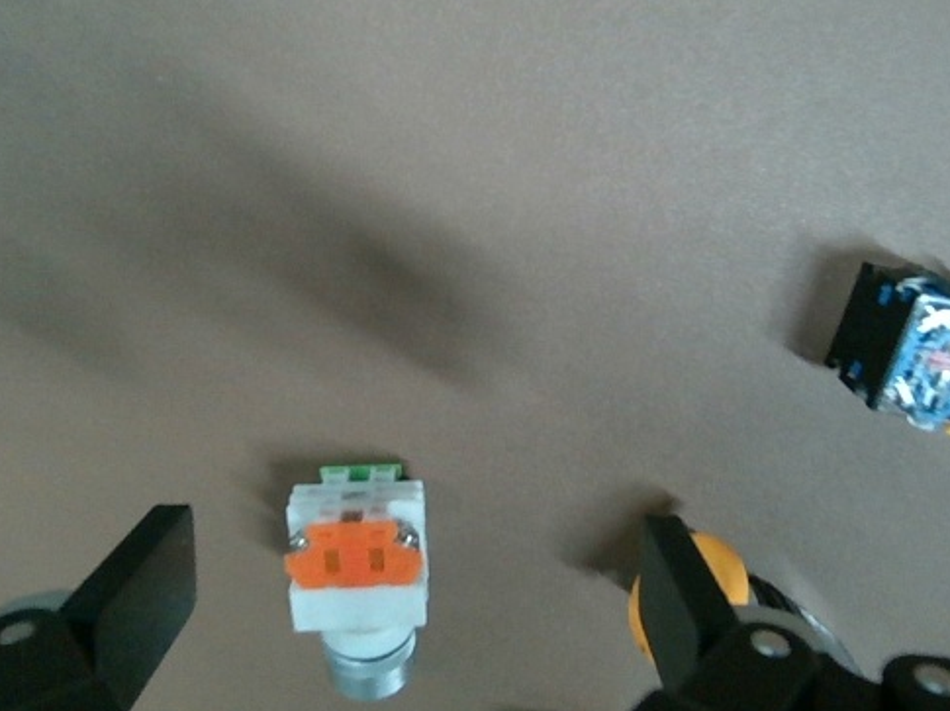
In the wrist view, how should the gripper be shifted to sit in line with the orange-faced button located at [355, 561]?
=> Left: 0.019 m, down: 0.016 m.
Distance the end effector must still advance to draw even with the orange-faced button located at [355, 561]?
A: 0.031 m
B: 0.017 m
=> A
